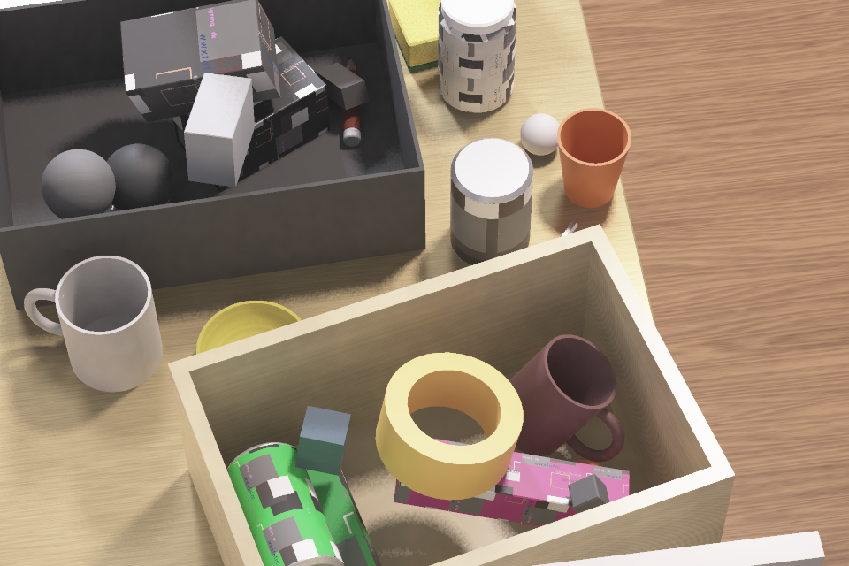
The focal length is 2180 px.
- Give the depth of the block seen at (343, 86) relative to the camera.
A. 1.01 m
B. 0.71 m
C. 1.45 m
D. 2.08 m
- D
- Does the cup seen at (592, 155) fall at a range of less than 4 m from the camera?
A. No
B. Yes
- B
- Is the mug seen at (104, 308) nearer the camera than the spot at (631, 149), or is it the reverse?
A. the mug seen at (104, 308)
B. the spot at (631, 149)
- A
